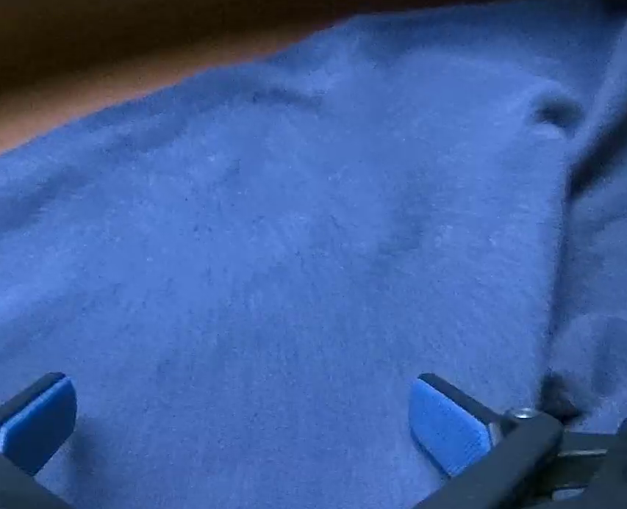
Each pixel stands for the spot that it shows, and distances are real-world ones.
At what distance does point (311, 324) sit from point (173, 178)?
0.082m

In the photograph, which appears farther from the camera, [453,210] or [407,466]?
[453,210]

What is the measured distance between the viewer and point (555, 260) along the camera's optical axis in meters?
0.196

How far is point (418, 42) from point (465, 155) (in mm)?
84

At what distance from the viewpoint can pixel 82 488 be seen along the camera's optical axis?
0.458ft

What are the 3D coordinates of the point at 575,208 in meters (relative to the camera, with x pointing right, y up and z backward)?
(0.121, 0.020, -0.229)

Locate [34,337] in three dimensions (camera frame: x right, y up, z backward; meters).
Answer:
(-0.093, -0.029, -0.166)

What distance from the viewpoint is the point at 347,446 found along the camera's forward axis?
15.7cm

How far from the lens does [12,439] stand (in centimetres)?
8.9

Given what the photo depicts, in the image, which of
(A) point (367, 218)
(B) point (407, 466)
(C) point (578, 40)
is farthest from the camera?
(C) point (578, 40)

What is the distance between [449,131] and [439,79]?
1.41 inches

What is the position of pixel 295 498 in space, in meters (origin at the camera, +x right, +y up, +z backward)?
(-0.004, -0.070, -0.145)

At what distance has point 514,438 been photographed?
89 millimetres

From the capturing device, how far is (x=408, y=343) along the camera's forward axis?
179 millimetres

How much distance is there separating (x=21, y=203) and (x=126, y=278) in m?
0.059

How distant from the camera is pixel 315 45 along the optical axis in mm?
262

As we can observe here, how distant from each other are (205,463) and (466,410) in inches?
3.15

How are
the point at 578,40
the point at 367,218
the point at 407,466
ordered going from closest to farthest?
the point at 407,466, the point at 367,218, the point at 578,40

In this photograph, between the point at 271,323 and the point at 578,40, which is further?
the point at 578,40

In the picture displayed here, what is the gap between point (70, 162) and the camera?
208 millimetres

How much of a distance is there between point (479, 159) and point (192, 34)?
0.504 feet

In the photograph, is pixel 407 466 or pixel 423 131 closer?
pixel 407 466

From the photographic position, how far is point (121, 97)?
235 millimetres
